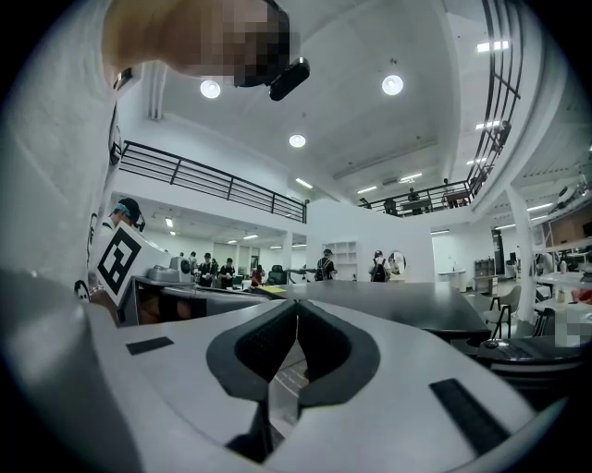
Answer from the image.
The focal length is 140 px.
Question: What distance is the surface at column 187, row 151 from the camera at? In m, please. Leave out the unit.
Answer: 2.92

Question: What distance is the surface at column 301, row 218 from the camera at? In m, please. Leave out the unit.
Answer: 5.49

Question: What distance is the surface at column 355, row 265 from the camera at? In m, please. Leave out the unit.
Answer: 3.52

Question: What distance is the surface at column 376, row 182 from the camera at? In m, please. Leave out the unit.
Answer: 5.95

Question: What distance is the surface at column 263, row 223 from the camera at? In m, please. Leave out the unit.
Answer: 4.38

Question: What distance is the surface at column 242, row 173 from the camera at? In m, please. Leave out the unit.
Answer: 4.06

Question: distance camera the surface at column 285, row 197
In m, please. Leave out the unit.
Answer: 5.05

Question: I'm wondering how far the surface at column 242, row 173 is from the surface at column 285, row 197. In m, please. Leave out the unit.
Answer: 1.72

